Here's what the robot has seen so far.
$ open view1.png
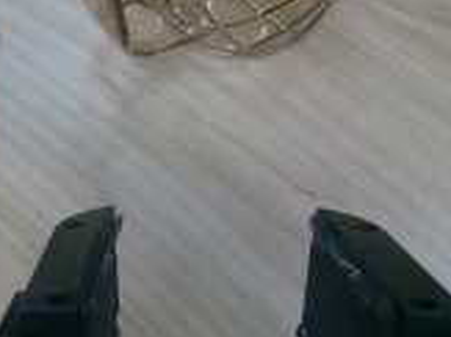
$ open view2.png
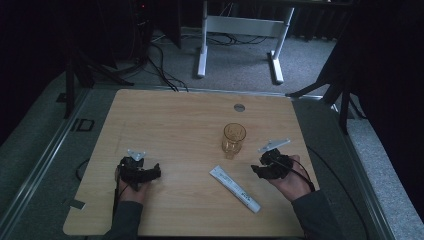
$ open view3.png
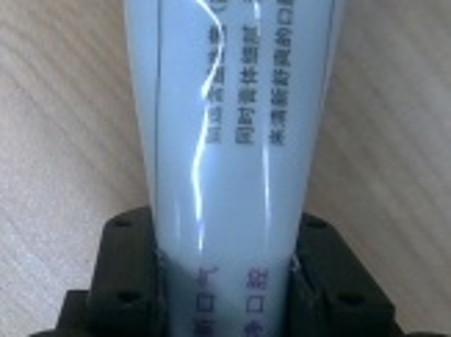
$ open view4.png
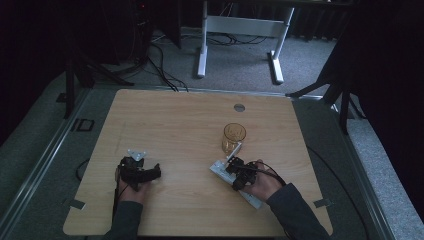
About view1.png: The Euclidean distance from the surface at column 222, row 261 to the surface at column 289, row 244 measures 0.02 m.
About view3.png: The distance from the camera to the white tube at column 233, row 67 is 0.08 m.
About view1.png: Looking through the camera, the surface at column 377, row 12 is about 0.24 m away.
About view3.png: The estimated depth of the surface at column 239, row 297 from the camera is 0.08 m.
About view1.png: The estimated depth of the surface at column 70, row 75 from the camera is 0.21 m.
